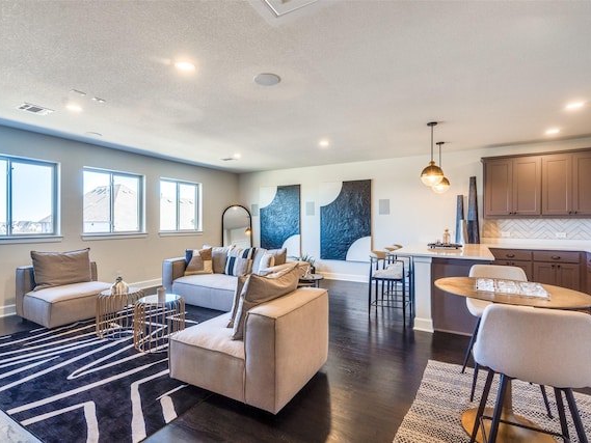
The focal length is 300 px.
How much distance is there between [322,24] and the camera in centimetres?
200

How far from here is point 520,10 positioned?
6.17ft

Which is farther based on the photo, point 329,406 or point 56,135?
point 56,135

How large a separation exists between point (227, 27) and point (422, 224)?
515cm

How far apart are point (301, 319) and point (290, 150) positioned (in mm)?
3949

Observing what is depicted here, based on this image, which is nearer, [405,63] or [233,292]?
[405,63]

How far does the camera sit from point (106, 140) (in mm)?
4904

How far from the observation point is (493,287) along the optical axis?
6.82 feet

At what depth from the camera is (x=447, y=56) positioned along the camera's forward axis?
239 centimetres

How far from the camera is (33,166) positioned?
4552mm

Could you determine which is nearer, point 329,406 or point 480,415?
point 480,415

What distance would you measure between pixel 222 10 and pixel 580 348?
2.63 metres

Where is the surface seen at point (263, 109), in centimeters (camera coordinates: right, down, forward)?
(-37, -130, 351)

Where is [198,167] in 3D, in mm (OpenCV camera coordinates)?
(-2268, -1271, 7092)

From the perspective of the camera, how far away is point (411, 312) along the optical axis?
4.09 meters

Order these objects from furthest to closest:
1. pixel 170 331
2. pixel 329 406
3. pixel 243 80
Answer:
pixel 170 331
pixel 243 80
pixel 329 406

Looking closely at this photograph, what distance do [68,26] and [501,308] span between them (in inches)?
124

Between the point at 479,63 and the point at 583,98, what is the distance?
5.49 ft

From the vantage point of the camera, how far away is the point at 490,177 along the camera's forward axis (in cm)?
519

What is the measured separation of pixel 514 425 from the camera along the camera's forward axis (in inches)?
71.6

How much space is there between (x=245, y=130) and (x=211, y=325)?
9.29ft

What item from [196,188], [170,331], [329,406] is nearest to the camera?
[329,406]

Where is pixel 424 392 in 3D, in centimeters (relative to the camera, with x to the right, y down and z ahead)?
(98, 130, 231)
